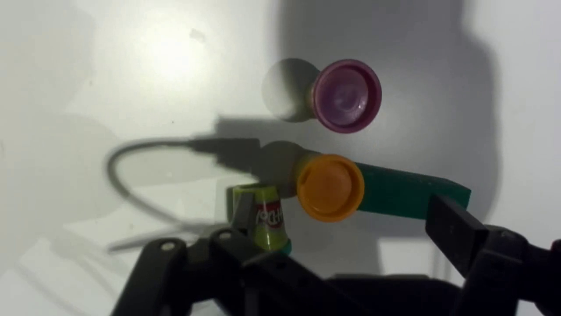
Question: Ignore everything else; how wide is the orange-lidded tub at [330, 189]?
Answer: 5.2 centimetres

